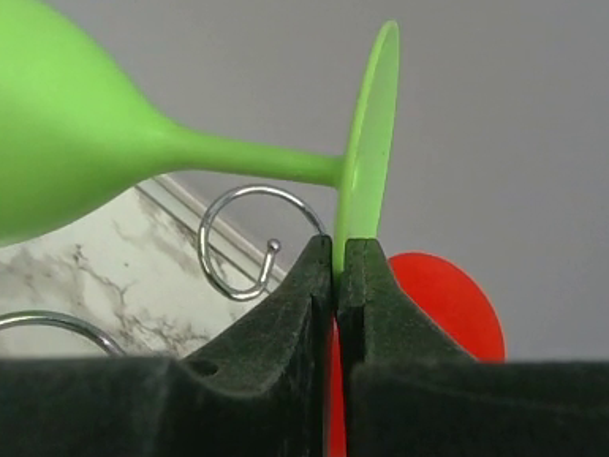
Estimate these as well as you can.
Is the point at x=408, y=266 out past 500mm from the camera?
no
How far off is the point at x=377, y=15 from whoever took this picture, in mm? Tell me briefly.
The depth of the point at x=377, y=15 is 421mm.
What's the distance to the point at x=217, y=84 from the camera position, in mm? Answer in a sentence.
The distance from the camera to the point at x=217, y=84 is 525mm.
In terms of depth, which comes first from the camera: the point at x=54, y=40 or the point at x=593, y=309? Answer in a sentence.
Looking at the point at x=54, y=40 and the point at x=593, y=309, what sits nearer the lens is the point at x=54, y=40.
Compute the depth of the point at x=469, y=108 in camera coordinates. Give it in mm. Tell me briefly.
The depth at the point at x=469, y=108 is 445mm.
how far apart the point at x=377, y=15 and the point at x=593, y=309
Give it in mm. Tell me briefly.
The point at x=377, y=15 and the point at x=593, y=309 are 327mm apart.
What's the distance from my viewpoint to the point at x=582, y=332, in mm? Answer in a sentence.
In camera coordinates, the point at x=582, y=332 has a depth of 568mm.
